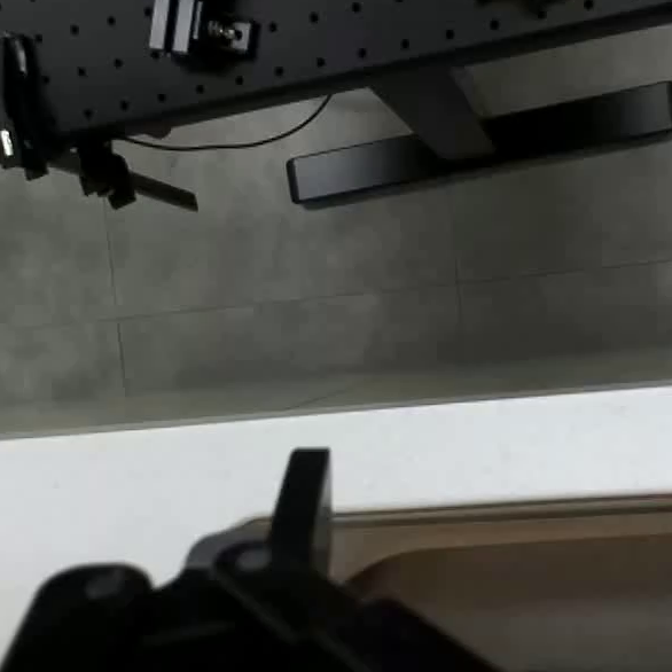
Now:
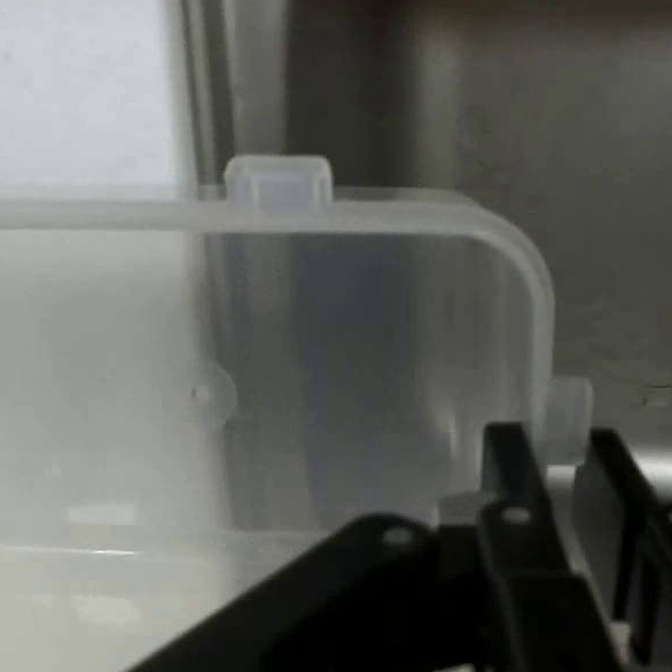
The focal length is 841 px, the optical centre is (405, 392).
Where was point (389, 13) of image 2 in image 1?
hidden
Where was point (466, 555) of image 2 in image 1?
on the gripper
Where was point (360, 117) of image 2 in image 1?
out of view
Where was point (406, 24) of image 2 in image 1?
hidden
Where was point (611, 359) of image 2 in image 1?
out of view
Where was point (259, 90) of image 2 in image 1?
out of view
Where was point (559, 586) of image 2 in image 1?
on the gripper
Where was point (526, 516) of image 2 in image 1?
on the gripper
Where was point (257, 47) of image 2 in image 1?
out of view
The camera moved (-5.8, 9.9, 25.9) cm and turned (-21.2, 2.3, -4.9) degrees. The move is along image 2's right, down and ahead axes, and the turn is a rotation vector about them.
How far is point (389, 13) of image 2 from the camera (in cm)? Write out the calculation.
In image 1: hidden, so can't triangulate
Estimated depth ≈ 40.8 cm
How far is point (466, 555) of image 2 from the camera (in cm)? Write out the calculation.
In image 1: it moves with the camera, so can't triangulate
Estimated depth ≈ 12.6 cm
